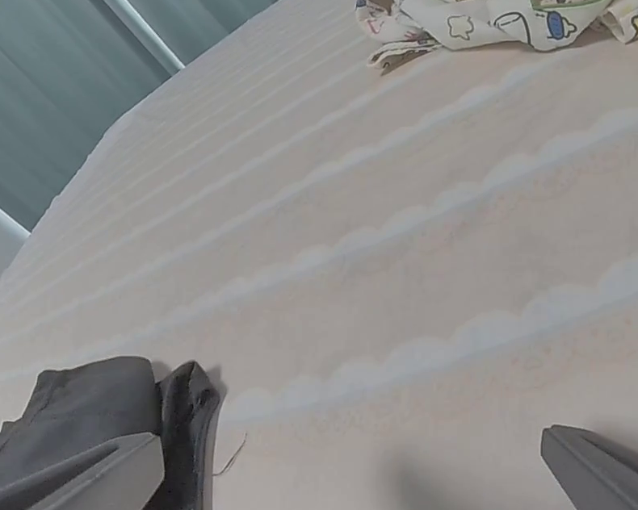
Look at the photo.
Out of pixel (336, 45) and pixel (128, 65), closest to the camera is pixel (336, 45).
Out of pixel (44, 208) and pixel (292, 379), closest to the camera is pixel (292, 379).
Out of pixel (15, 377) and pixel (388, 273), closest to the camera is pixel (388, 273).
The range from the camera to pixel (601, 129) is 17cm.
